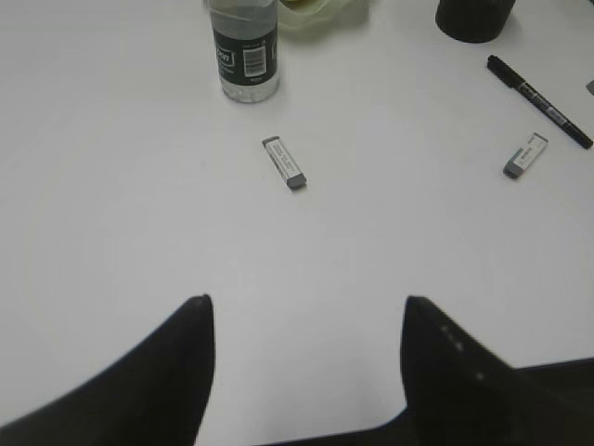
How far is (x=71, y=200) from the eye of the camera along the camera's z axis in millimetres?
393

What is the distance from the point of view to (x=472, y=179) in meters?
0.415

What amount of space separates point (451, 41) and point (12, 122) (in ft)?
1.520

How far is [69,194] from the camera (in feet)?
1.297

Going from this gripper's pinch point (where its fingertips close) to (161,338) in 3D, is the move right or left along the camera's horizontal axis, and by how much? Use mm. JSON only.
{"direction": "left", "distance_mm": 30}

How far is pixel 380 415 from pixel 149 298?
186mm

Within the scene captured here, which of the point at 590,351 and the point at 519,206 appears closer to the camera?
the point at 590,351

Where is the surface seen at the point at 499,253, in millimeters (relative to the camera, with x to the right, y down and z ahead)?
(166, 38, 376)

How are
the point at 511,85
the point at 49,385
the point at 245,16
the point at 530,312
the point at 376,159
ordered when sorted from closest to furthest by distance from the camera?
the point at 49,385, the point at 530,312, the point at 245,16, the point at 376,159, the point at 511,85

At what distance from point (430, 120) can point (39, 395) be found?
39.7 centimetres

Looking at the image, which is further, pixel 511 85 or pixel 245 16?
pixel 511 85

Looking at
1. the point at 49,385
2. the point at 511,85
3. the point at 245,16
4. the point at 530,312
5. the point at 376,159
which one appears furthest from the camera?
the point at 511,85

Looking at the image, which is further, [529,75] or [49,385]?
[529,75]

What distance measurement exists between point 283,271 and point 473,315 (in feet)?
0.486

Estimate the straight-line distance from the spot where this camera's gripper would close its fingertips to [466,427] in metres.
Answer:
0.050

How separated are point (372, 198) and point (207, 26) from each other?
28.5 centimetres

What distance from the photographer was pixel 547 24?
538mm

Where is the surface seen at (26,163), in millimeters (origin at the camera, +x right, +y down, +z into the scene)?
(-242, -38, 412)

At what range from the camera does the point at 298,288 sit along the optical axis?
1.162 ft

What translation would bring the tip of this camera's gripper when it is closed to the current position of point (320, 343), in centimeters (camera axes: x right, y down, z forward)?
(1.5, 6.8, 21.2)

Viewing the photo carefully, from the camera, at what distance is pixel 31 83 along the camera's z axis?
46.6cm

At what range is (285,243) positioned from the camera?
37.5cm

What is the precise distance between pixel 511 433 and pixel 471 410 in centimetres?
1.3

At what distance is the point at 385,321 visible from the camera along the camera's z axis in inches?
13.48

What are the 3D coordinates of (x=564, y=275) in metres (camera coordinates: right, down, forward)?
(0.213, 0.055, 0.367)

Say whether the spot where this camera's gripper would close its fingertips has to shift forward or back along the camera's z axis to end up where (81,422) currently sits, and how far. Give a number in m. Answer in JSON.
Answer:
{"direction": "back", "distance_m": 0.054}

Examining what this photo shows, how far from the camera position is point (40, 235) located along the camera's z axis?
373 millimetres
